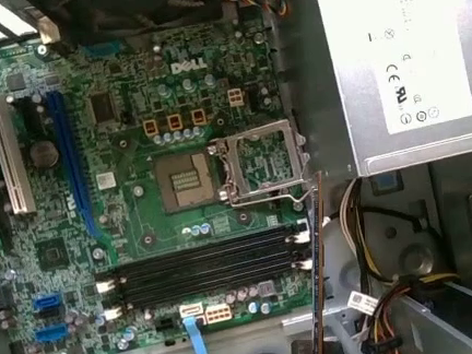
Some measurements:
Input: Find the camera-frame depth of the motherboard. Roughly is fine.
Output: about 33 centimetres
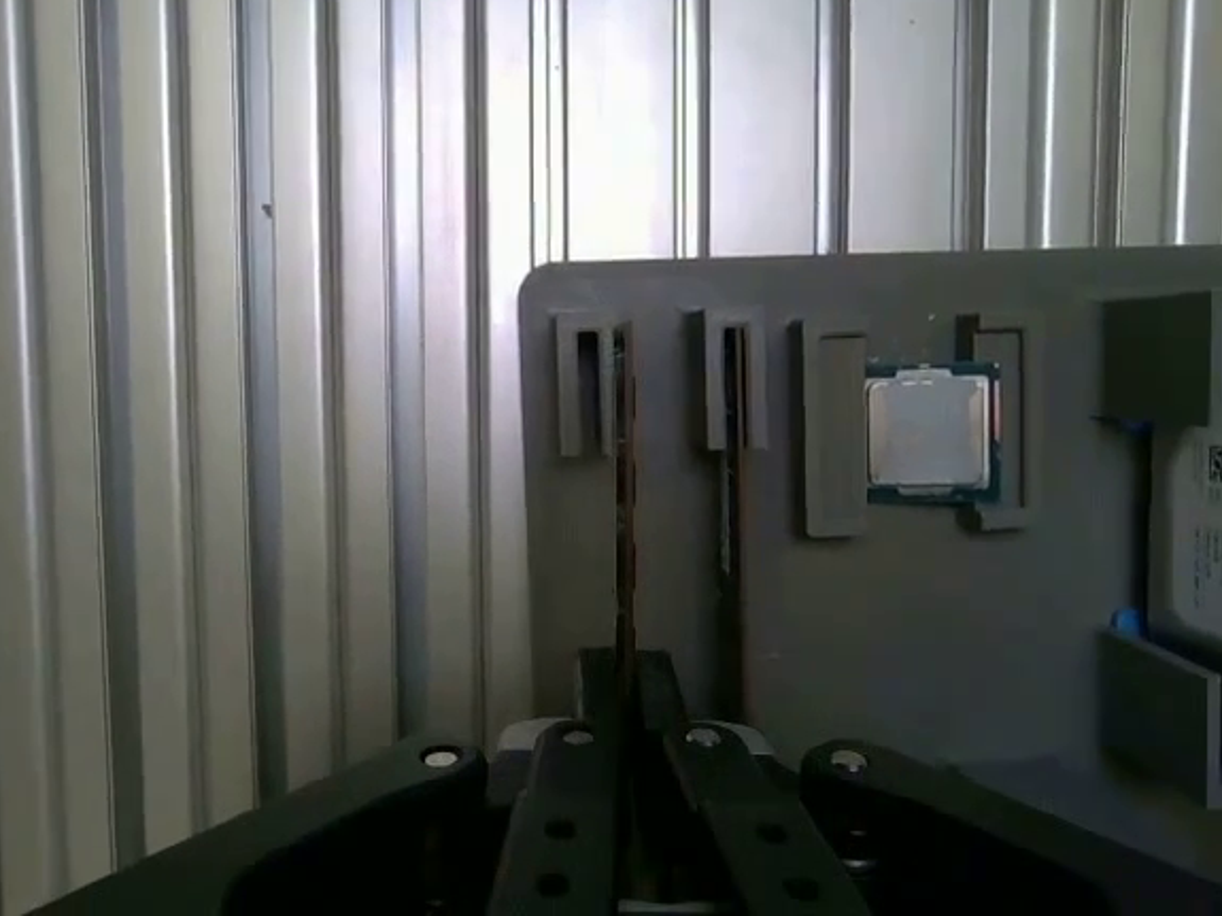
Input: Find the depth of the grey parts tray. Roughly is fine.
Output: about 23 centimetres
